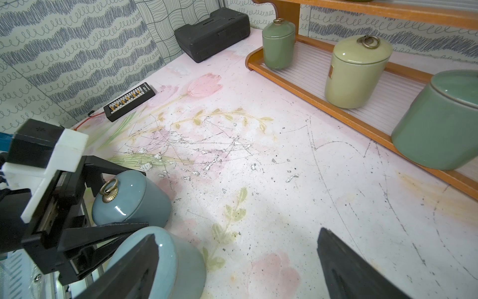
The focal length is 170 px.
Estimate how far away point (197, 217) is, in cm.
26.9
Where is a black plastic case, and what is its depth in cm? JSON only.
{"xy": [203, 38], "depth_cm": 53.2}
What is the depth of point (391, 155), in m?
0.261
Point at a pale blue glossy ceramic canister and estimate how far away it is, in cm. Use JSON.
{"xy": [140, 202], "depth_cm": 21.6}
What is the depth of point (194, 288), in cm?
19.1
